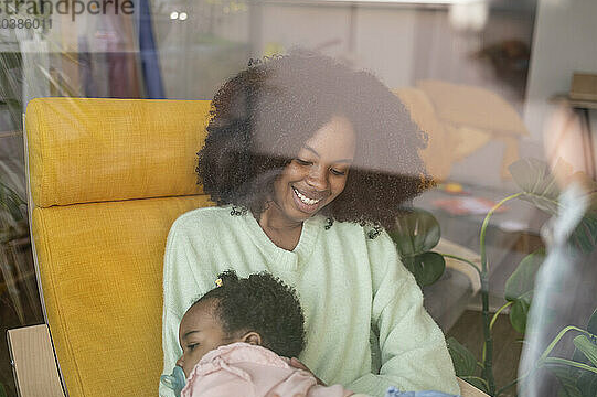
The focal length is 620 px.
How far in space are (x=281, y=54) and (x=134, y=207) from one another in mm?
389

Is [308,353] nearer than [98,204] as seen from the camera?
Yes

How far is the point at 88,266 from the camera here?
1097 millimetres

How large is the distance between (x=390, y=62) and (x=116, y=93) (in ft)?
2.30

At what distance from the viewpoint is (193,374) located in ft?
2.77

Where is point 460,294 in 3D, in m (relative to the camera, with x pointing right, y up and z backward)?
(0.29, -0.17, -1.09)

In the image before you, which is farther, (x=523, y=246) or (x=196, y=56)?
(x=196, y=56)

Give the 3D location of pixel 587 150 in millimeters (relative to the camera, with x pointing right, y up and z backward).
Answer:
(443, 74, -944)

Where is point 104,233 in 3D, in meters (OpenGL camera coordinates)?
(-0.35, -0.06, -1.11)

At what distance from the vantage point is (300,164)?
97 cm

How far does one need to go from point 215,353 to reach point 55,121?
0.53 metres

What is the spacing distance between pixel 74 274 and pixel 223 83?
43 centimetres

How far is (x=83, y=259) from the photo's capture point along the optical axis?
109cm

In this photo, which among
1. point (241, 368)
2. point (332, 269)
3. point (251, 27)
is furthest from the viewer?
point (251, 27)

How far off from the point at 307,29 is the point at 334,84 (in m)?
0.20

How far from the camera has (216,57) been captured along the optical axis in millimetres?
1356

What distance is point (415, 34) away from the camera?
103 centimetres

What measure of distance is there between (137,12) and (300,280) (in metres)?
0.96

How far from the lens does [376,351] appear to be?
97 centimetres

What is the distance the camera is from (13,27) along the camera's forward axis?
139cm

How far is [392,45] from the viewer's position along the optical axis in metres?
1.05

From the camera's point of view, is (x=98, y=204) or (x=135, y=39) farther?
(x=135, y=39)

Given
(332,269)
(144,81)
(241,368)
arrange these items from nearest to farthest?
(241,368) → (332,269) → (144,81)
